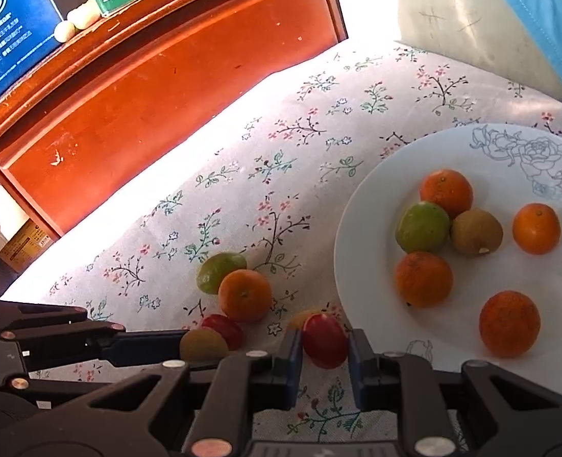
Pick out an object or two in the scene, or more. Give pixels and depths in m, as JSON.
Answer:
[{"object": "small red fruit", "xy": [324, 339], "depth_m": 0.133}, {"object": "red-brown wooden cabinet", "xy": [164, 98], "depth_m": 0.389}]

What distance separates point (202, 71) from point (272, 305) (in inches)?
11.17

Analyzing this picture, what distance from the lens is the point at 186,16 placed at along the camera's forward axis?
1.134 ft

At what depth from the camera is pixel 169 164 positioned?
397mm

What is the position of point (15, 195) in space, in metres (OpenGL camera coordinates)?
(-0.304, 0.041, -0.354)

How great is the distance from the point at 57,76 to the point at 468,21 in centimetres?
39.0

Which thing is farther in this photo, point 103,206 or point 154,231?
point 103,206

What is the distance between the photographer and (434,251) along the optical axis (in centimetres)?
19.5

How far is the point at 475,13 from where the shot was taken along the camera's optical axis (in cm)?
26.9

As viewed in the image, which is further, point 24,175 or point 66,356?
point 24,175

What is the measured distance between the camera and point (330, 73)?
15.63 inches

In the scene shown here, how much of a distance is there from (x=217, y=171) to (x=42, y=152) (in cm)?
19.9

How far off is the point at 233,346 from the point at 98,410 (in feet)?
0.51

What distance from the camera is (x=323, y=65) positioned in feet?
1.36

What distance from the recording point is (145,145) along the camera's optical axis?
1.329 feet

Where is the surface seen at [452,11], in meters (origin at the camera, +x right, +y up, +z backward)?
(0.156, 0.210, -0.293)

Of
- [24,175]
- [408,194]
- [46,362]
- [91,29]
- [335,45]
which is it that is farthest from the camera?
[335,45]

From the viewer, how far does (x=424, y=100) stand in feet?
1.01
